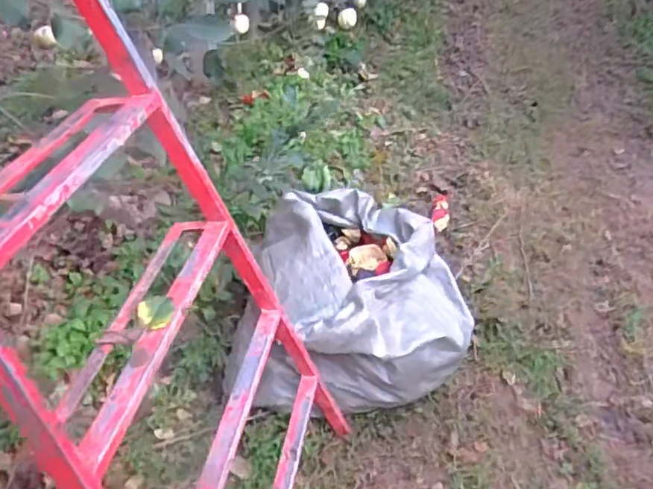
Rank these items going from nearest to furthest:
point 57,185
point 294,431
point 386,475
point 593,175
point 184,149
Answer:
point 57,185 < point 184,149 < point 294,431 < point 386,475 < point 593,175

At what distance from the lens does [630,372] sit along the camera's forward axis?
1752 millimetres

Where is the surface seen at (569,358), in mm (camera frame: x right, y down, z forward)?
(768, 360, 1783)

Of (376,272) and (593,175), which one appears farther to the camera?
(593,175)

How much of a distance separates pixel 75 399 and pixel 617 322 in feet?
5.741

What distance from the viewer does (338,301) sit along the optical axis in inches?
57.45

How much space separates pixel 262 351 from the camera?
3.801 feet

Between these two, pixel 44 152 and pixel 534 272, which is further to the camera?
pixel 534 272

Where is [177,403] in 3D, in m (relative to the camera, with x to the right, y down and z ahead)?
(-0.403, 0.432, 1.528)

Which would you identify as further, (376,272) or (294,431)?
(376,272)

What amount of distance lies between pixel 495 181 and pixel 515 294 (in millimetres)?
727

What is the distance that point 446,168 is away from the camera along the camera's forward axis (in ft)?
8.779

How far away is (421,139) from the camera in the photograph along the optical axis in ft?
9.406

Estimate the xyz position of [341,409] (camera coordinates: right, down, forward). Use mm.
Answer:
(40, 457, 1559)

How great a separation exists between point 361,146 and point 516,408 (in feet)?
4.901

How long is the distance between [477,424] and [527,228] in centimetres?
99.7

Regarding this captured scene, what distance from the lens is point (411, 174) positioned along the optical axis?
263.8cm

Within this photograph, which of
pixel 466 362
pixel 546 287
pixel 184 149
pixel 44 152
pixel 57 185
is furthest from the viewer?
pixel 546 287

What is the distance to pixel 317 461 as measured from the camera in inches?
59.71

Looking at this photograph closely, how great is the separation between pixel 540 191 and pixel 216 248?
1.892 metres

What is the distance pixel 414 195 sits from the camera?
2516 mm

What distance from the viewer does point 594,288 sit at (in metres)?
2.053

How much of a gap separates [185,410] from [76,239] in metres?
0.875
